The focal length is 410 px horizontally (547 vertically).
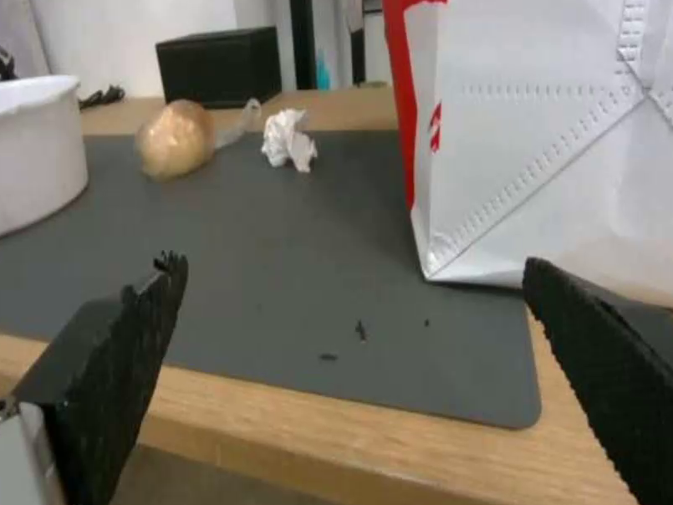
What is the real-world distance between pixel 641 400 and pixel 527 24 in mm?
179

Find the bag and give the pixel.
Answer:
(581,128)

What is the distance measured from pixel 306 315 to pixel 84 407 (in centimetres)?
19.1

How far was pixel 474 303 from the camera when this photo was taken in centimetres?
25.8

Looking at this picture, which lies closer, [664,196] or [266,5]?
[664,196]

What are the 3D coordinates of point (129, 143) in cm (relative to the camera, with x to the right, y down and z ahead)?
(-31.1, -12.3, 60.4)

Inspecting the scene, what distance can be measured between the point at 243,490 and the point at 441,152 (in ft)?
3.55

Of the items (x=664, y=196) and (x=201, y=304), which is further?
(x=201, y=304)

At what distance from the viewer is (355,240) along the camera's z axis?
0.33 meters

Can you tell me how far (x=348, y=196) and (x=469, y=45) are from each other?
0.580ft

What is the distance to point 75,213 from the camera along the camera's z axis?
1.334ft

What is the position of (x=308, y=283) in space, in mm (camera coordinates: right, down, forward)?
(-20, 17, 286)

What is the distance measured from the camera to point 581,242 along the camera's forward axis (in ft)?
0.76

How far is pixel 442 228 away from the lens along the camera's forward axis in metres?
0.26

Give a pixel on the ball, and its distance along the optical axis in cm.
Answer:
[173,148], 46.1 cm

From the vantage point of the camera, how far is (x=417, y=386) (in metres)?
0.21

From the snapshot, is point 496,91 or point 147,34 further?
point 147,34

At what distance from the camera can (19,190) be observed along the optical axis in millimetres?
381

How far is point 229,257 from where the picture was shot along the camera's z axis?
1.051ft
